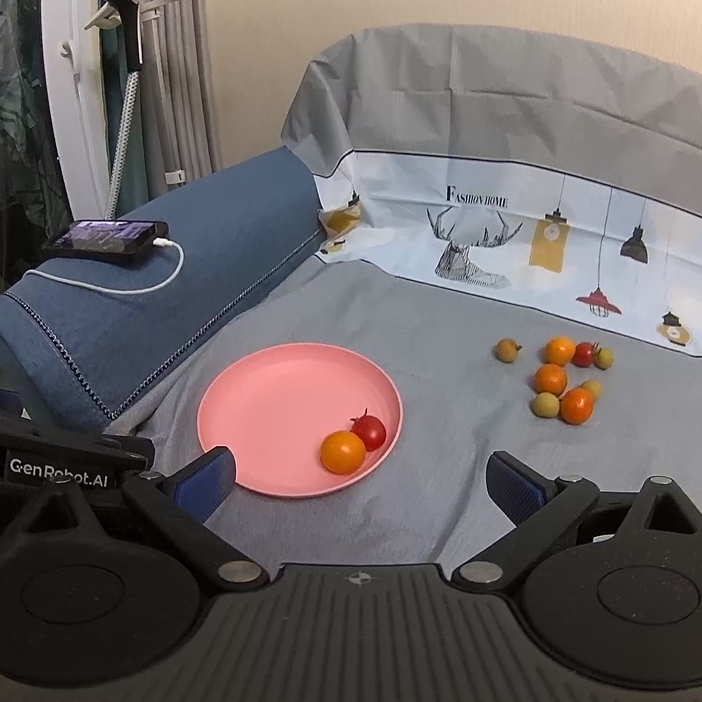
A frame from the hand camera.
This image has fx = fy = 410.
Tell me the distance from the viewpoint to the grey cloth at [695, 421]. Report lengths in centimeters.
37.6 cm.

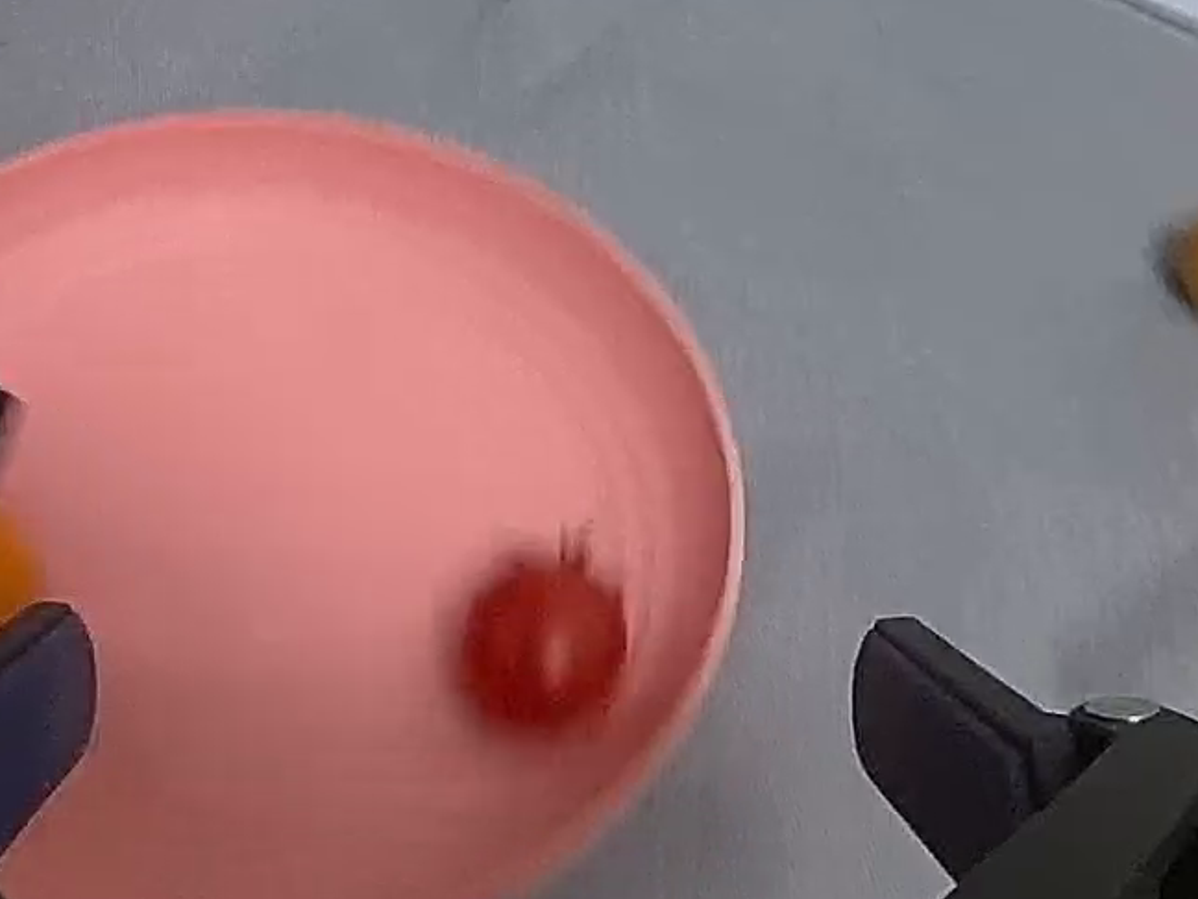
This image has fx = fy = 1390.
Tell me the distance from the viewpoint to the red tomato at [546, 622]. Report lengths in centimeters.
23.8 cm.

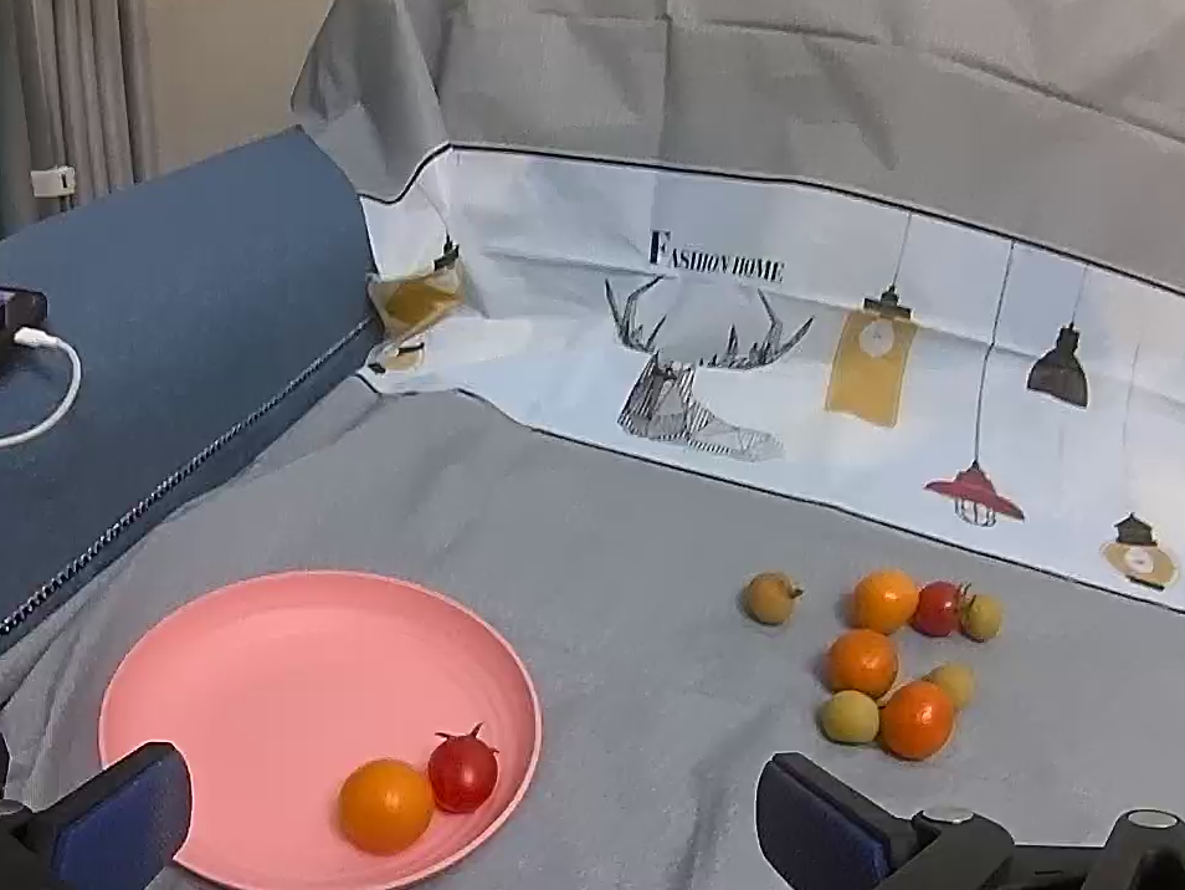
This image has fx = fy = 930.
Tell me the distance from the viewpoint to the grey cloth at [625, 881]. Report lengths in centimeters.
36.4 cm.

